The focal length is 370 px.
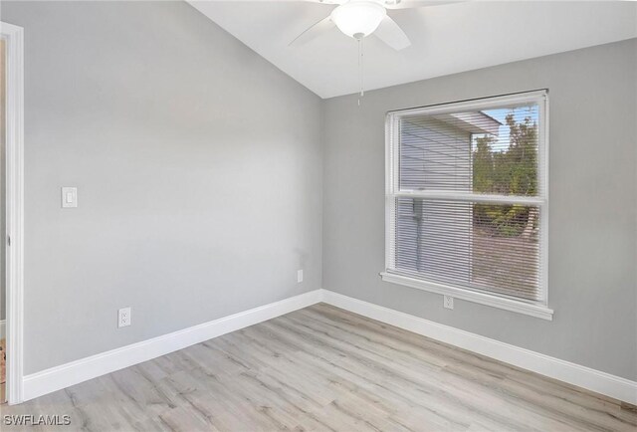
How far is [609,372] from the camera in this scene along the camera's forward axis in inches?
92.7

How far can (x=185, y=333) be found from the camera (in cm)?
300

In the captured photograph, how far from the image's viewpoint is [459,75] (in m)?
2.95

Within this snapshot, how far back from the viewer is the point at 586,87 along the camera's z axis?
2.37 meters

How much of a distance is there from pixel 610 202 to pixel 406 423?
1.82 m

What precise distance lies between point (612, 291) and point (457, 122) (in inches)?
62.1

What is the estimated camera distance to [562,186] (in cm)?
249

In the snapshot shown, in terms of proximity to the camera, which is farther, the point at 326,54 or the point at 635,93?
the point at 326,54

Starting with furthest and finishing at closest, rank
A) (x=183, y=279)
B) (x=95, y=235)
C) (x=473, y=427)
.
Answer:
(x=183, y=279) → (x=95, y=235) → (x=473, y=427)

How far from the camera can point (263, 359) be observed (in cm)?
280

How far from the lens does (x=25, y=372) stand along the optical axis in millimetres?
2256

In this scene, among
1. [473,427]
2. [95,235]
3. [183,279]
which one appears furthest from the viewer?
[183,279]

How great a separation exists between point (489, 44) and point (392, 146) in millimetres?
1168

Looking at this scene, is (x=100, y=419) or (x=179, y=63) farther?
(x=179, y=63)

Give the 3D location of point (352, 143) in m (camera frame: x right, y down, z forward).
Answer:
(0.35, -0.73, 3.76)

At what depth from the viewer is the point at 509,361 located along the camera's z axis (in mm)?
2764

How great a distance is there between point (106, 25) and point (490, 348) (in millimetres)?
3572

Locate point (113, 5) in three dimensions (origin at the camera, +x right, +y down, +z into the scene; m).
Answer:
(-1.37, -1.41, 2.51)

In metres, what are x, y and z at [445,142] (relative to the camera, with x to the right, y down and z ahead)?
(1.06, -0.61, 3.12)

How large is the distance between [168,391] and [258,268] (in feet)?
4.46

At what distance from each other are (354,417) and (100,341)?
69.8 inches

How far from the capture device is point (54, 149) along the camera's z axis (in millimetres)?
2312

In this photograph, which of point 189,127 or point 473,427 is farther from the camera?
point 189,127
